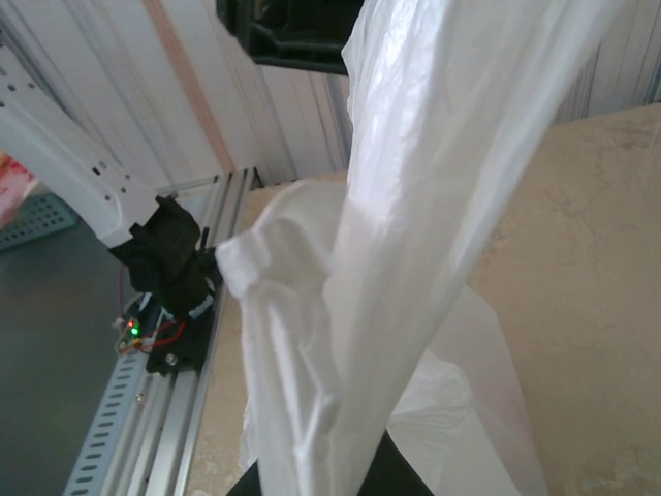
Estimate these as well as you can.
**Question:** In terms of distance from the camera, does pixel <145, 308> exceed pixel <229, 144>?
**Answer:** Nope

**Question:** What is the distance between the camera and pixel <200, 45>? Reply in plain English.
**Answer:** About 62.3 cm.

**Question:** So is pixel <201, 204> further from the camera than 30 cm, would you say?
**Answer:** Yep

**Question:** Give me the range from the camera to pixel <94, 132>. Reply in plain English.
**Answer:** 71.7 cm.

**Question:** what is distance between pixel <94, 132> and pixel <145, 308>
Reply in plain English.
**Answer:** ~36.8 cm

**Question:** What's the depth of pixel <274, 73> in this frame? Reply in plain English.
**Answer:** Pixel <274, 73> sits about 65.4 cm away.

